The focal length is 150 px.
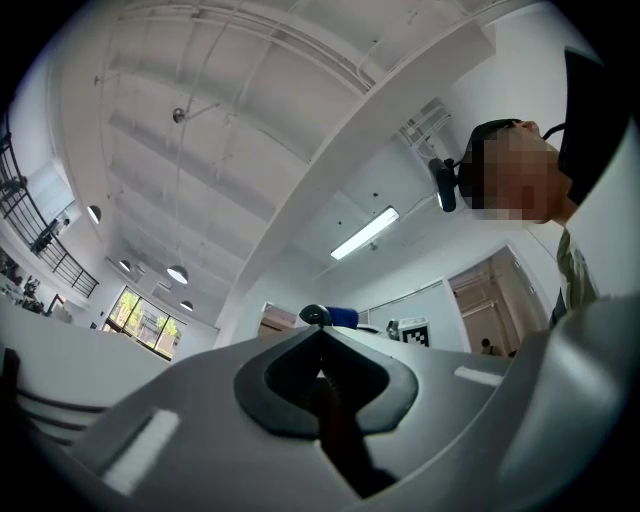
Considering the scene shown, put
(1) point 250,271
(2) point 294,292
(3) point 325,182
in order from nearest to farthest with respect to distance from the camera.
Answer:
(3) point 325,182 → (1) point 250,271 → (2) point 294,292

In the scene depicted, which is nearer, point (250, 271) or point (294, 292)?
point (250, 271)

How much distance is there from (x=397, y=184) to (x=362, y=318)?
2403 mm

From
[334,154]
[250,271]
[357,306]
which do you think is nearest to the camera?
[334,154]

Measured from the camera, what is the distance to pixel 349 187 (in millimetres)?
2333

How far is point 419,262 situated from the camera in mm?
2226

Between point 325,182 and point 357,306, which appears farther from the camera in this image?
point 357,306

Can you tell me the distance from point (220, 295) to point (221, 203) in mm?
3646

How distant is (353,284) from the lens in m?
3.174

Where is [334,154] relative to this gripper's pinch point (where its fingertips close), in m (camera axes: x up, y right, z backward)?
(0.584, 0.064, -0.605)

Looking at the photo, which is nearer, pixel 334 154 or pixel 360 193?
pixel 334 154

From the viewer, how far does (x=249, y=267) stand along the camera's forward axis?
1.580 m

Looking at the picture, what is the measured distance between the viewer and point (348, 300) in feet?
10.052

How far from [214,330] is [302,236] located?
5658 mm

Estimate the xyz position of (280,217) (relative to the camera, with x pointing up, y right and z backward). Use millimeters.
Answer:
(265, -291, -1051)

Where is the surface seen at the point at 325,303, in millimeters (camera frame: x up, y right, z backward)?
(-1202, 110, -3564)

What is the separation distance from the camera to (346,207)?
246.3 cm

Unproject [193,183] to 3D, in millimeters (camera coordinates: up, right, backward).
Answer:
(1456, -2618, -2390)

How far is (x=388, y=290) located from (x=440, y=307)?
90.9cm

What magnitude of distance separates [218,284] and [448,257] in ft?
19.702

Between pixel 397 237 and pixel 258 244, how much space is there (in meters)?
2.559

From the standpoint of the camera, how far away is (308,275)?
12.217 ft

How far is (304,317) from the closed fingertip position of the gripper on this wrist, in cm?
16.8

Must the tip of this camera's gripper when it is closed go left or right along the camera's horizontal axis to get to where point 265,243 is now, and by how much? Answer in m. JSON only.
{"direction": "left", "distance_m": 0.491}

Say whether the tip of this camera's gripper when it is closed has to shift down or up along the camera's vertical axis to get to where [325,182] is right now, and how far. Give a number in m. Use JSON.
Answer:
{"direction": "up", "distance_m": 0.475}

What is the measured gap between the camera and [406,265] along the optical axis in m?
2.394

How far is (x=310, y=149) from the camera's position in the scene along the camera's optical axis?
78.30 inches
